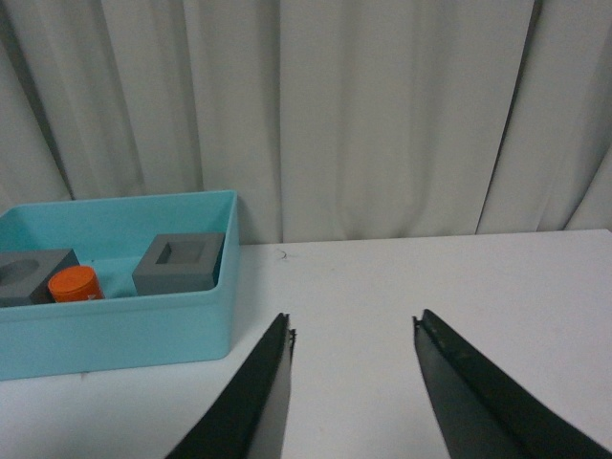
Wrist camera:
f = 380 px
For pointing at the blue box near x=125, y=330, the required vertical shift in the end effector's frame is down.
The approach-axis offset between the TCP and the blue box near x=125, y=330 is 7.9in.
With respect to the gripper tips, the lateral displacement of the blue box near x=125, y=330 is 7.4in to the left.
